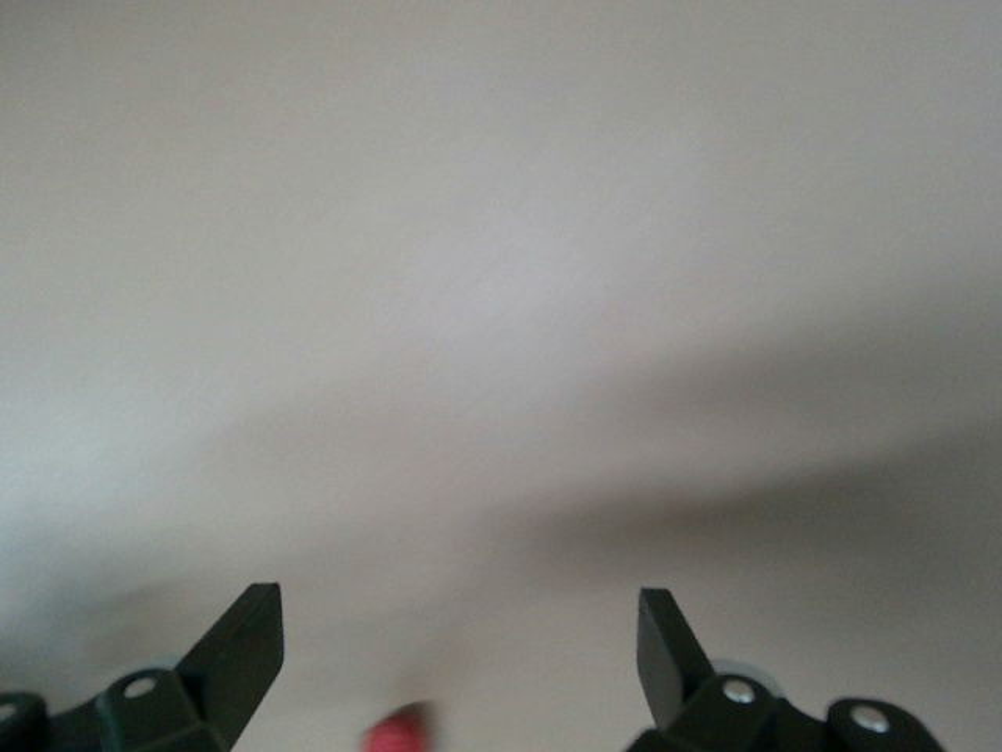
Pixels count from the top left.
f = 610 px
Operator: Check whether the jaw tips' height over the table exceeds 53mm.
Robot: Yes.
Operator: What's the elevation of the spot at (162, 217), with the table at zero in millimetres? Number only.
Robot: 0
